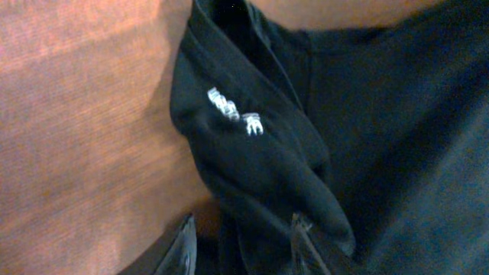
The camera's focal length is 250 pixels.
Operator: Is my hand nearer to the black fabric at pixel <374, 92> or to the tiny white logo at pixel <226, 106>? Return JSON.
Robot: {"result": "tiny white logo"}
